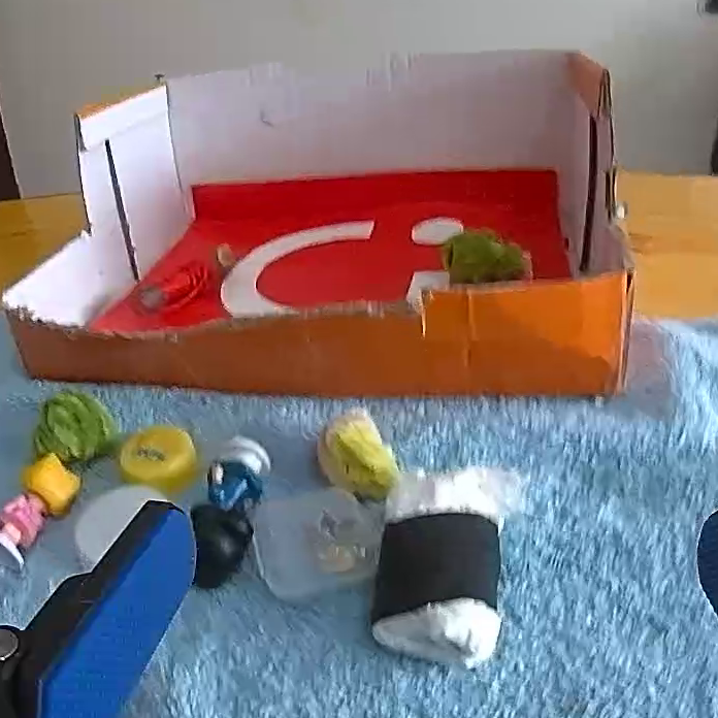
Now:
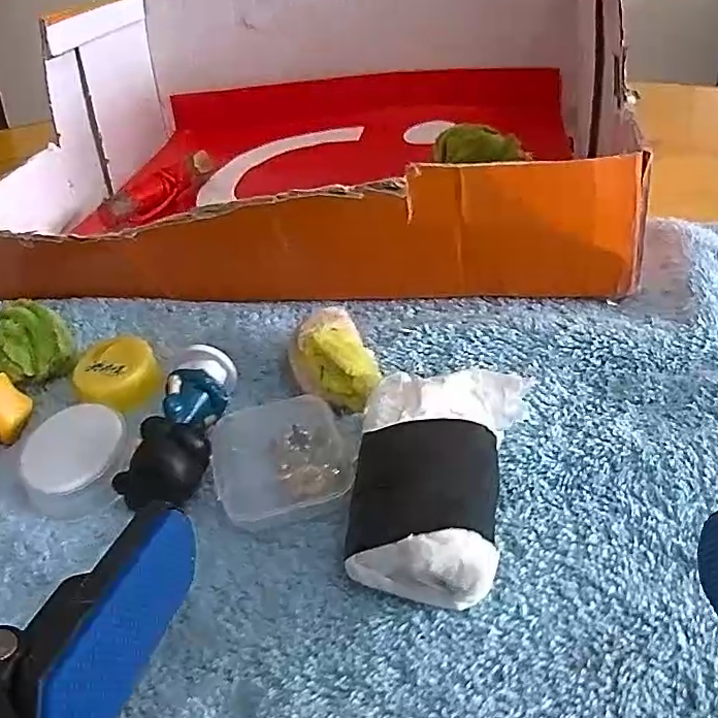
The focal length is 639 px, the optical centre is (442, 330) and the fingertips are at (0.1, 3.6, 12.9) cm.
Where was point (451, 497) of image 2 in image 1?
[460, 573]
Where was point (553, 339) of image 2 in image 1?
[547, 437]
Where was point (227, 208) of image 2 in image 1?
[262, 321]
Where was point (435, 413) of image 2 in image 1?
[447, 505]
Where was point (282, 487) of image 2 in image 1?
[316, 565]
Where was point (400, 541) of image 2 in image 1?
[418, 609]
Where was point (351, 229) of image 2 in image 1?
[371, 339]
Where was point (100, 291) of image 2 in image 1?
[137, 379]
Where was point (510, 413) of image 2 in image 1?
[509, 503]
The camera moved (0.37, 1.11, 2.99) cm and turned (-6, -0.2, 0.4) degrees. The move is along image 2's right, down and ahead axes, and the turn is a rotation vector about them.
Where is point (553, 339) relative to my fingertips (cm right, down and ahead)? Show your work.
Match in image 1: (547, 437)
Lens distortion: small
Without the rotation = (547, 437) rotated by (6, 0.2, -0.4) degrees = (549, 368)
Parallax in y = 368 − 339 = 29 px
Pixels from centre = 368 − 330 = 38 px
Depth = (focal length × move down − pixels from centre × move ahead) ÷ parallax = (639 × 1.11 − 38 × 2.99) ÷ 29 = (709.29 − 113.62) ÷ 29 = 595.67 ÷ 29 = 20.5 cm
Right of the camera = (x − centre x) × depth ÷ focal length = (553 − 442) × 20.5 ÷ 639 = 3.6 cm
Down from the camera = (y − centre y) × depth ÷ focal length = (339 − 330) × 20.5 ÷ 639 = 0.3 cm
From the fingertips = (right, down, depth) − fingertips = (3.6, 0.3, 20.5) − (0.1, 3.6, 12.9) = (3.5, -3.3, 7.6) cm
Is that point where the fingertips would close? no
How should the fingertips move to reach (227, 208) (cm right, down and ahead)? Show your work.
Match in image 1: (262, 321)
Lens distortion: too large to triangulate
Depth ≈ 18.3 cm
Right of the camera ≈ -6.5 cm
Down from the camera ≈ -3.7 cm
From the fingertips = (right, down, depth) − fingertips = (-6.5, -3.7, 18.3) − (0.1, 3.6, 12.9) = (-6.6, -7.3, 5.4) cm
Is that point where the fingertips would close? no
